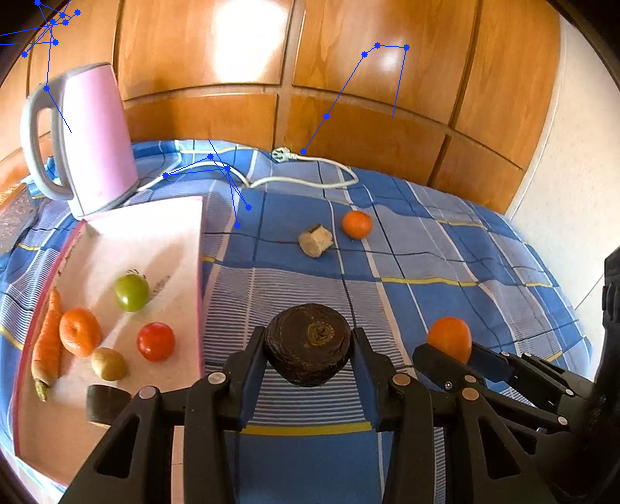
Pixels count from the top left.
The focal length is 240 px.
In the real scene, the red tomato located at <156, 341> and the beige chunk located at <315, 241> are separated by 7.2 inches, point to point.
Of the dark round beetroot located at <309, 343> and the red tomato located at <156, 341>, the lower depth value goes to the dark round beetroot.
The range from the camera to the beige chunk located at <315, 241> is 10.0 inches.
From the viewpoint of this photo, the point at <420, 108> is 15.5 inches away.
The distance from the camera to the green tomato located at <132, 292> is 6.2 inches.
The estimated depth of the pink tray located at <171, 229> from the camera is 9.8 inches.
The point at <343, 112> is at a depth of 15.9 inches.
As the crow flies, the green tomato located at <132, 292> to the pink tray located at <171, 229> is 4.6 inches.
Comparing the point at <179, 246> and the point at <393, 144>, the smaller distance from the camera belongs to the point at <179, 246>.
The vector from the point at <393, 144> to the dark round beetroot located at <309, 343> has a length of 20.1 inches.
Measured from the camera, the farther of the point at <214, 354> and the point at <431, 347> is the point at <214, 354>.
